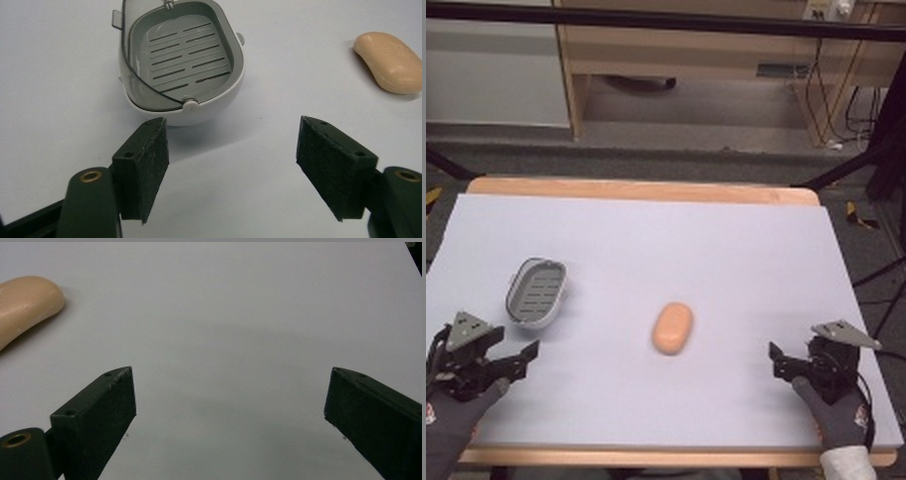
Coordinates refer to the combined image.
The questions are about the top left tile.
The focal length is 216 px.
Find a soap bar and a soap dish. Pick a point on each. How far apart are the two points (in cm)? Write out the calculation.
Soap bar: at (395, 62), depth ≈ 21.9 cm
Soap dish: at (181, 60), depth ≈ 17.9 cm
Offset across the image ≈ 21.4 cm
Depth offset = 21.9 - 17.9 = 4.0 cm
Distance = sqrt(offset across the image^2 + depth offset^2) = sqrt(21.4^2 + 4.0^2) = 21.8 cm
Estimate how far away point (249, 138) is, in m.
0.18
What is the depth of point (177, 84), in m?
0.16
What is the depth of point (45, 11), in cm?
25.0
